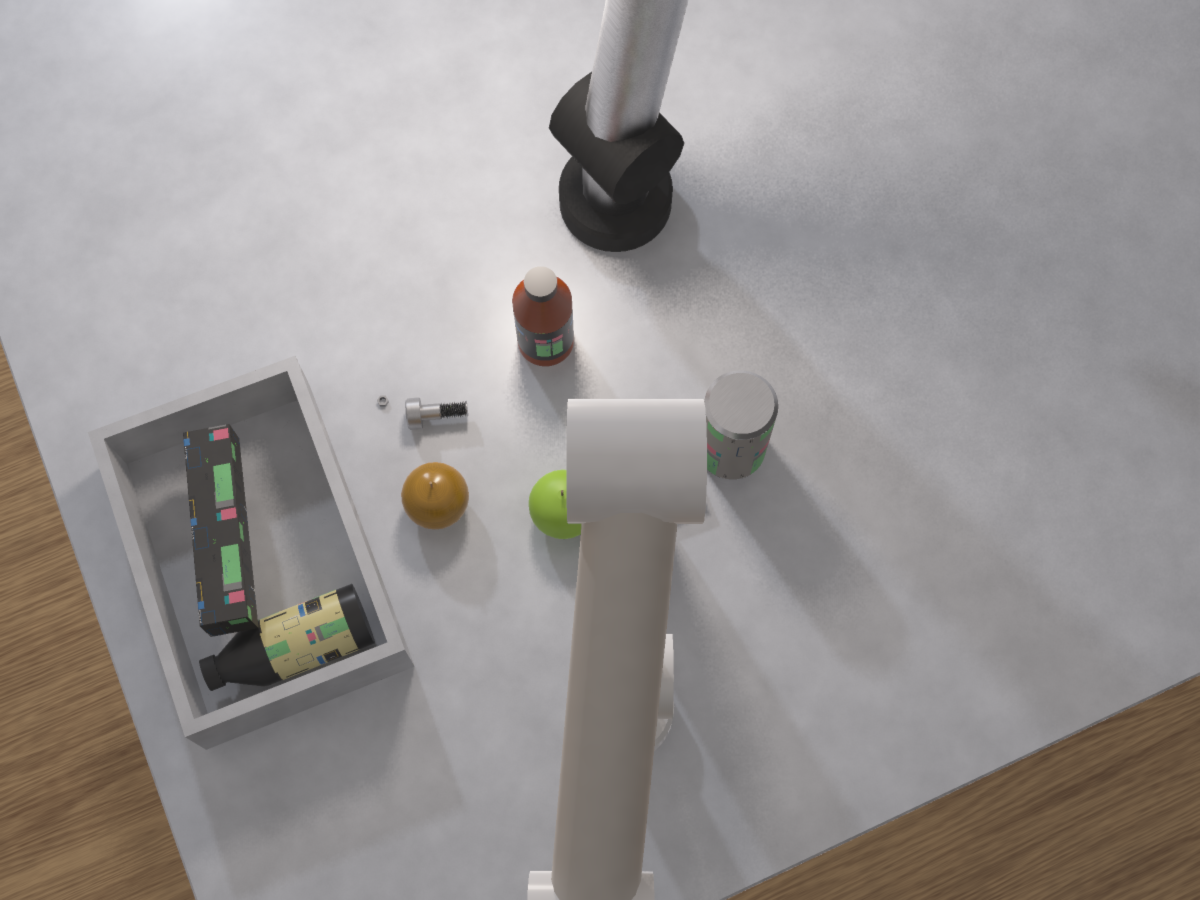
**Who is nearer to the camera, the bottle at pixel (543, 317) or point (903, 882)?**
The bottle at pixel (543, 317)

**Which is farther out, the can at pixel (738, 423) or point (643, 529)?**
The can at pixel (738, 423)

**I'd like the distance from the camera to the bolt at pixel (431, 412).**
1.48m

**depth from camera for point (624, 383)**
1.51m

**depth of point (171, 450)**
1.48m

